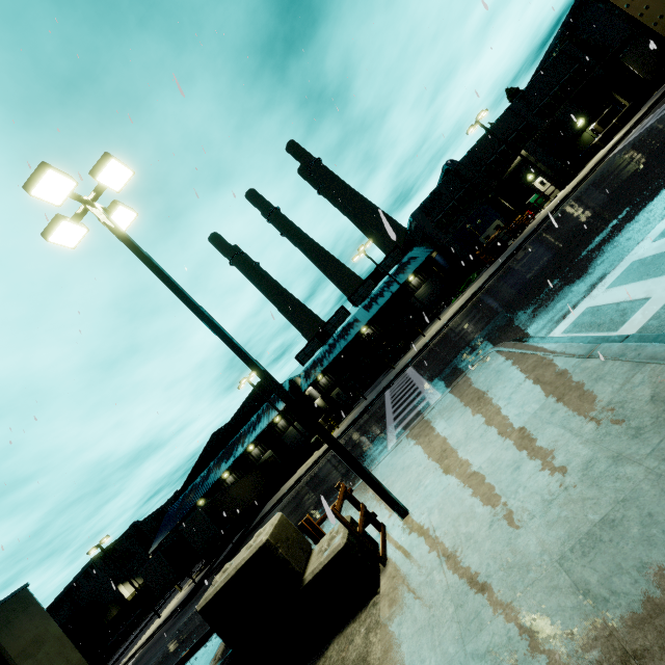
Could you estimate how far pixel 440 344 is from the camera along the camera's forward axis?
21609 millimetres

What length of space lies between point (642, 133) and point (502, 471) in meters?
25.4

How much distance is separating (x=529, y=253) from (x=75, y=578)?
97.0 metres

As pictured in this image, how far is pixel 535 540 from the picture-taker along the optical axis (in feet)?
11.8

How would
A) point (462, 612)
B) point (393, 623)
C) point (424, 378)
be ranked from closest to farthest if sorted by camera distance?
point (462, 612) → point (393, 623) → point (424, 378)

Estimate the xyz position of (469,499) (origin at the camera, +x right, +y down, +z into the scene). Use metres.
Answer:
(2.13, 2.60, 5.19)

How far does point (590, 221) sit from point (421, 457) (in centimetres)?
1249

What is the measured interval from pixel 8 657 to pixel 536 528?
10.7 metres

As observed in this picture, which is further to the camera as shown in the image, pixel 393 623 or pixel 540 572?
pixel 393 623

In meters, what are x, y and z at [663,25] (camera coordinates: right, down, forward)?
(2.39, -2.21, 2.40)

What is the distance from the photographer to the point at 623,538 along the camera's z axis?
2857mm

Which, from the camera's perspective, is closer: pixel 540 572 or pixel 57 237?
pixel 540 572

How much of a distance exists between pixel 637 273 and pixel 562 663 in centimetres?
737

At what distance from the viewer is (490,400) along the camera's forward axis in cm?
738

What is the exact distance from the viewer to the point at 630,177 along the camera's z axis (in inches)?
545

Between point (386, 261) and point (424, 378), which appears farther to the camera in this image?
point (386, 261)

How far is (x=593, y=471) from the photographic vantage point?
12.0 ft

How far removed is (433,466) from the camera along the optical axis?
7223mm

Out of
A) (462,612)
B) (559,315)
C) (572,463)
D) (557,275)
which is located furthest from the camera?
(557,275)

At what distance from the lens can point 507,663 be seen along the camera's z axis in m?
2.86

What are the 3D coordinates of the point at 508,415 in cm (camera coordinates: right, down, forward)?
(329, 154, 621)

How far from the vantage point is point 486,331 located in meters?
13.8

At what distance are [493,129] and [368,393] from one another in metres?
32.8
